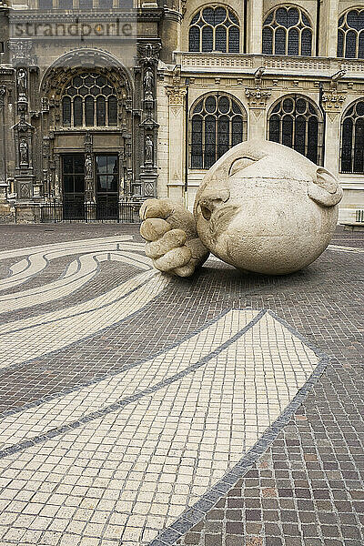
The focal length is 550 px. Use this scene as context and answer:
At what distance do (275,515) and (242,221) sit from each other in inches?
224

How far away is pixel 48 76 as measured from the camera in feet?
89.9

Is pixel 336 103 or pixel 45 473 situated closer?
pixel 45 473

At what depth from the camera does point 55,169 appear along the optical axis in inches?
1114

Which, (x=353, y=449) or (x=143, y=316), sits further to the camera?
(x=143, y=316)

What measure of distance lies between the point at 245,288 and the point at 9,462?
5.82 metres

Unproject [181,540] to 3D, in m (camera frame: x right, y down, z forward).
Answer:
(0.00, 1.43, 2.92)

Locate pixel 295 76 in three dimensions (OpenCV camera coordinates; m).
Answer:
(5.78, -10.01, 27.84)

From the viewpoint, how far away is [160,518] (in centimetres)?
310

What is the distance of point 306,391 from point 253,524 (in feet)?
6.56

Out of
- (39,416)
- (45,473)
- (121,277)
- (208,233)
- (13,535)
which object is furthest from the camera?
(121,277)

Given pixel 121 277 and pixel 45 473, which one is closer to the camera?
pixel 45 473

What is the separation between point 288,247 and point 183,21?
77.2 ft

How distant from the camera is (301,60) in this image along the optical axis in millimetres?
27922

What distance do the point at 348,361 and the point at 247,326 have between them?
160 centimetres

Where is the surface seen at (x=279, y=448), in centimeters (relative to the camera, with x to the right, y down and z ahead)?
(69, 124, 386)

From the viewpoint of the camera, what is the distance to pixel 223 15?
28.6m

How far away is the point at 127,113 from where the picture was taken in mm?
27703

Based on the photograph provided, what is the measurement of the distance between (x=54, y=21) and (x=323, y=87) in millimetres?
14039

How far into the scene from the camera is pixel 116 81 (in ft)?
91.0

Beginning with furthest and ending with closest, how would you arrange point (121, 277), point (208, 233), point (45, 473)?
point (121, 277)
point (208, 233)
point (45, 473)

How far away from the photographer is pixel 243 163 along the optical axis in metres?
8.99

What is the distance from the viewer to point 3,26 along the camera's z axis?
2733cm
